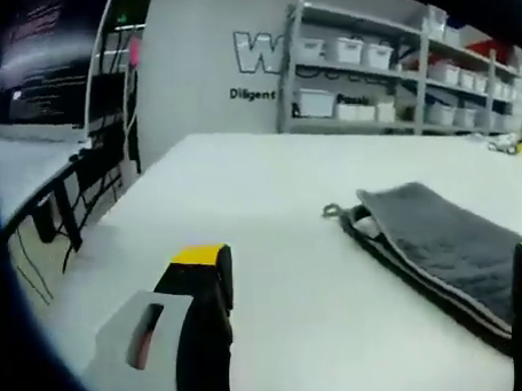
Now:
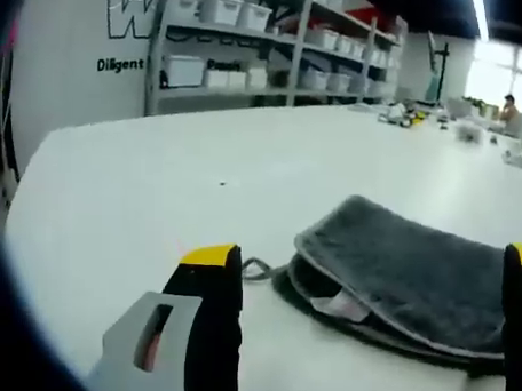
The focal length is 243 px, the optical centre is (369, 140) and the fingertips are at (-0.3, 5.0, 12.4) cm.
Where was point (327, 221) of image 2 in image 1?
[389, 191]
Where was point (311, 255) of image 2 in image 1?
[369, 205]
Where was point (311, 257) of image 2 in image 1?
[369, 207]
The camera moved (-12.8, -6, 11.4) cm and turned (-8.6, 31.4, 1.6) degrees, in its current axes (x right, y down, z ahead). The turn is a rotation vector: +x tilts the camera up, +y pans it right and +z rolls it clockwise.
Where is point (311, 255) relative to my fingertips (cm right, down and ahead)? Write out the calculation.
Match in image 1: (369, 205)
Lens distortion: too large to triangulate
Depth ≈ 18.1 cm
Right of the camera ≈ -4.8 cm
Down from the camera ≈ 9.5 cm
Offset = (right, down, depth) - fingertips = (-4.8, 9.5, 18.1) - (-0.3, 5.0, 12.4) = (-4.5, 4.5, 5.7) cm
Between the fingers? no
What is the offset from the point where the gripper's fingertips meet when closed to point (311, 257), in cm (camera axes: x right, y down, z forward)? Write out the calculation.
Match in image 1: (369, 207)
Lens distortion: too large to triangulate
Depth ≈ 17.5 cm
Right of the camera ≈ -4.6 cm
Down from the camera ≈ 9.4 cm
Offset = (right, down, depth) - fingertips = (-4.6, 9.4, 17.5) - (-0.3, 5.0, 12.4) = (-4.3, 4.4, 5.1) cm
Between the fingers? no
